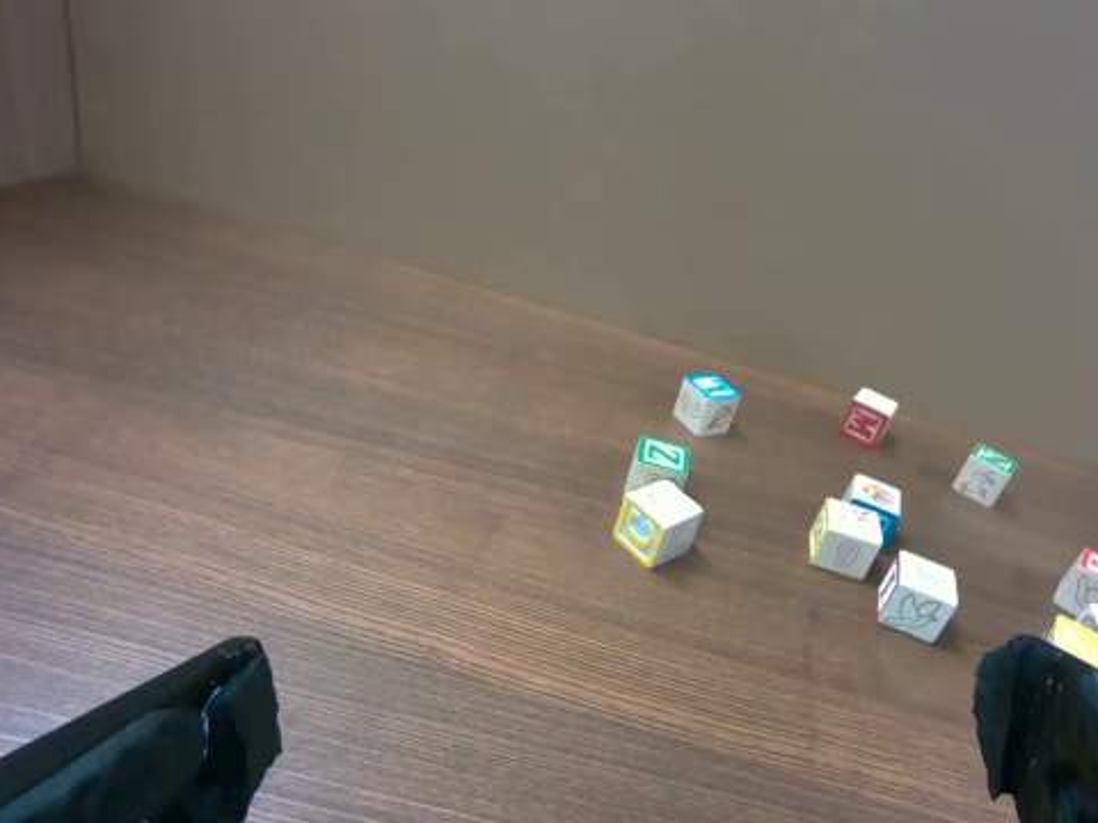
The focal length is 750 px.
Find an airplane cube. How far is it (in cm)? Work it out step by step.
Pixel: (920, 586)
Edge pixels: (884, 582), (954, 611)
Apparent size = √((954 - 884)² + (611 - 582)²) = 76 px
True size ≈ 3.6 cm
Distance from the camera = focal length · true size / apparent size = 750 · 3.6 / 76 = 35.5 cm
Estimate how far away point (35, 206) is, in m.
0.552
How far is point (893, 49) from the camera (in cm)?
51.0
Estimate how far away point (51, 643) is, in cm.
26.2
